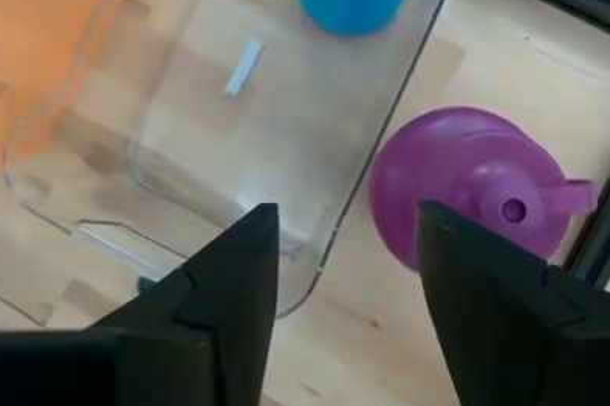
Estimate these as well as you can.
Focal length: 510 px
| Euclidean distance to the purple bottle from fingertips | 5.4 cm |
